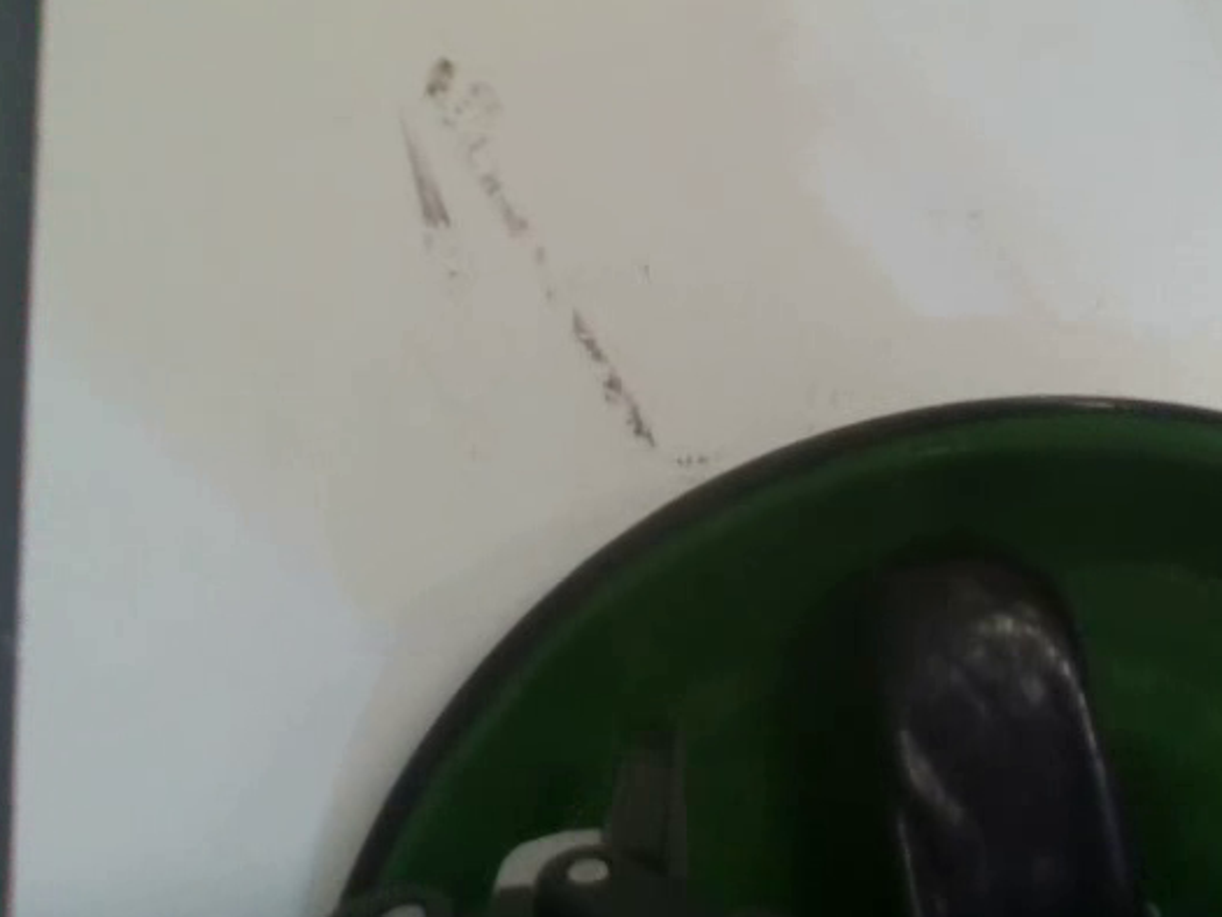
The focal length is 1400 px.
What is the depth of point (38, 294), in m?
0.25
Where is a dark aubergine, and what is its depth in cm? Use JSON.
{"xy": [997, 752], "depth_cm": 19.5}
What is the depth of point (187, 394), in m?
0.25
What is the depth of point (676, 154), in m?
0.25
